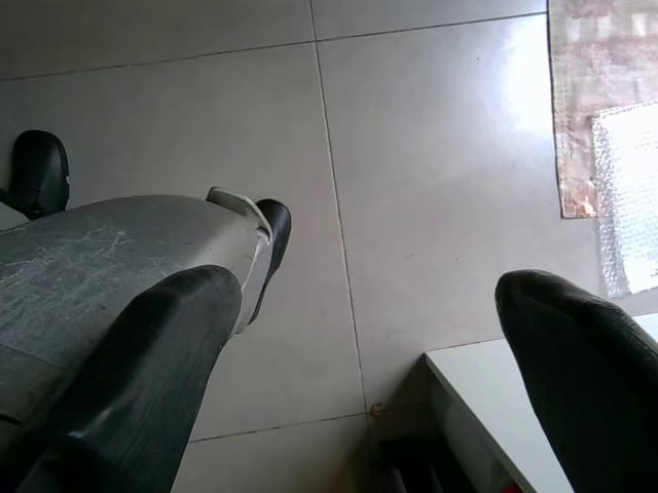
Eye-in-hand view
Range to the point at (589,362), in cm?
7 cm

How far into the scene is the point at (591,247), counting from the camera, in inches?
27 in

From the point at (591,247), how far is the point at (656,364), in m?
0.73 m

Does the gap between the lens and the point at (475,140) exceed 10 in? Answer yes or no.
Yes

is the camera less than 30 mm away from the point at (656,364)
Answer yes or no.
No

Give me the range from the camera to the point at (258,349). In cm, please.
68 cm

